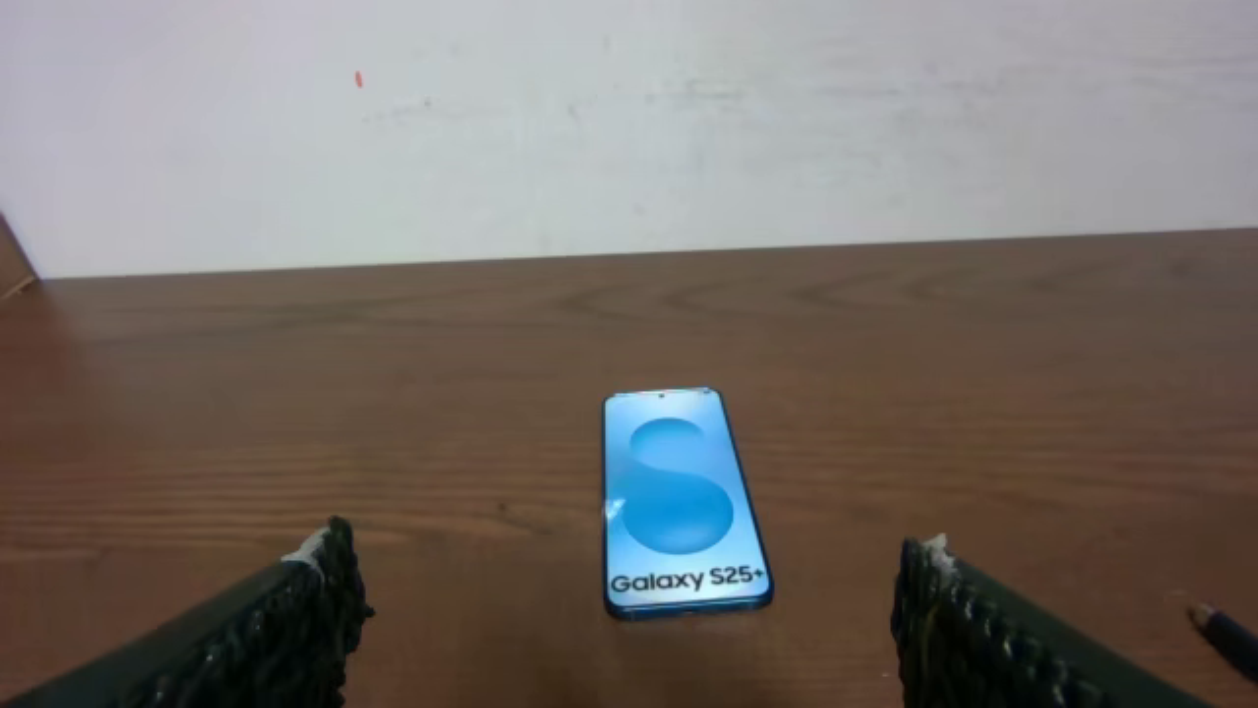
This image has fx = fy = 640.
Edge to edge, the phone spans 7.3 centimeters.
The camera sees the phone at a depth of 29.4 centimeters.
